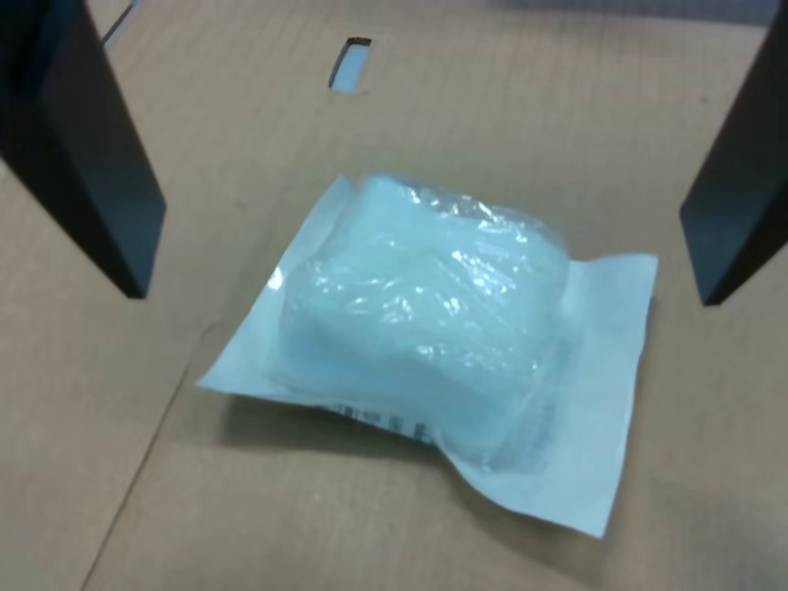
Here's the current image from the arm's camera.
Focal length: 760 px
Between the cardboard at <579, 117> and the cotton packet at <425, 313>, the nearer to the camera turns out to be the cotton packet.
The physical width of the cotton packet at <425, 313> comes out to 50 mm.
Lengthwise, the cotton packet at <425, 313> comes in at around 84 mm.
The actual distance between the cotton packet at <425, 313> and the cardboard at <579, 117> is close to 108 mm.
